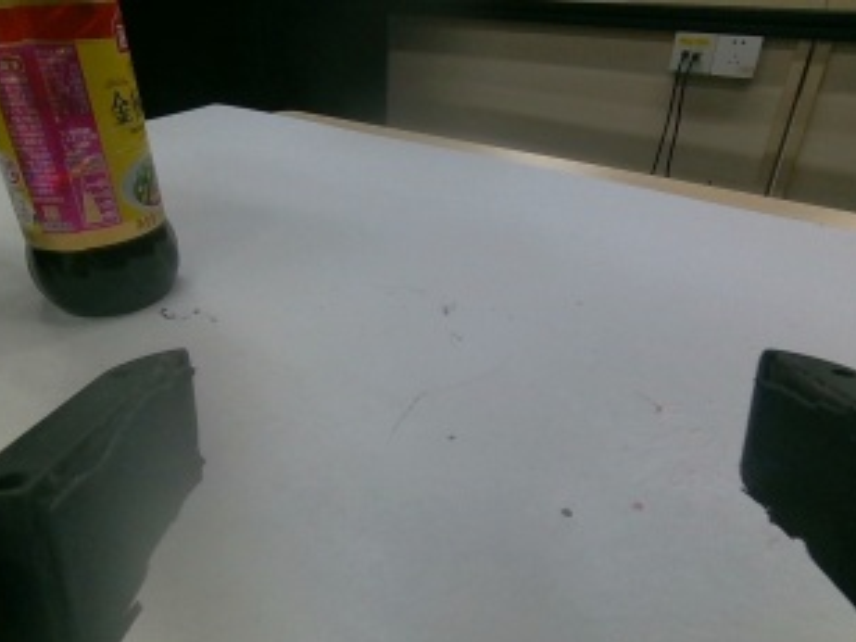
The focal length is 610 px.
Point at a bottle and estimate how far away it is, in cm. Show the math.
Location: (84, 168)
Edges: (0, 167), (146, 132)
Apparent span = √((146 - 0)² + (167 - 132)²) = 150 px
Real span ≈ 5.9 cm
Distance = focal length × real span / apparent span = 610 × 5.9 / 150 = 24.0 cm
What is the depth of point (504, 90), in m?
1.61
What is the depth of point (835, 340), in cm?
26.5
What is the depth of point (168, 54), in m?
1.09
